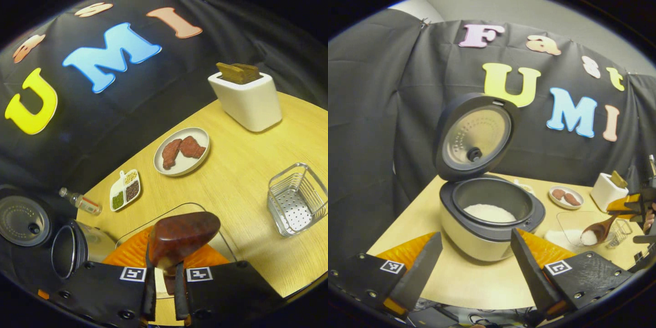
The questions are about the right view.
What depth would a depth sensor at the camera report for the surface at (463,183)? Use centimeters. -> 39.0 centimetres.
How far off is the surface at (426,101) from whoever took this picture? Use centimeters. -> 72.2 centimetres.
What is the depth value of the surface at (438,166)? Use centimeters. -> 32.8 centimetres.
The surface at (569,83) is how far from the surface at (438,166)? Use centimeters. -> 97.7 centimetres.
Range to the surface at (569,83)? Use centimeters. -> 71.6 centimetres.
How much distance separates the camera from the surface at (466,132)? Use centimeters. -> 33.6 centimetres.
